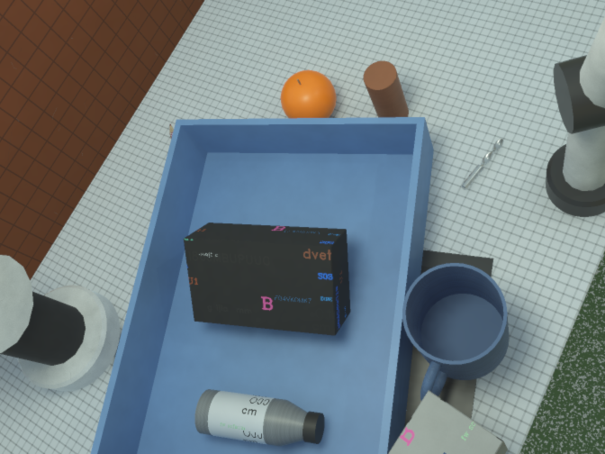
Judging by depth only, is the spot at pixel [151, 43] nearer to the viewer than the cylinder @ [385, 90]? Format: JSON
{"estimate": false}
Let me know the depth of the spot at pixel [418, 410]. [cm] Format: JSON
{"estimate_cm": 47.5}
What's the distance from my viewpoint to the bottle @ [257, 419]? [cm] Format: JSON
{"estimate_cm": 63.0}
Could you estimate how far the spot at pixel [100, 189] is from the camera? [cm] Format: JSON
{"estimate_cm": 86.6}
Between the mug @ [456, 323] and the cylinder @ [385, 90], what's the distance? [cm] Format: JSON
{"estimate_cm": 26.2}
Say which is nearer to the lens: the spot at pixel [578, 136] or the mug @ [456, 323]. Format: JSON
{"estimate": "spot at pixel [578, 136]"}
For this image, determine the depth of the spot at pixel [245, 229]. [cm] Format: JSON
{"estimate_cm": 68.1}
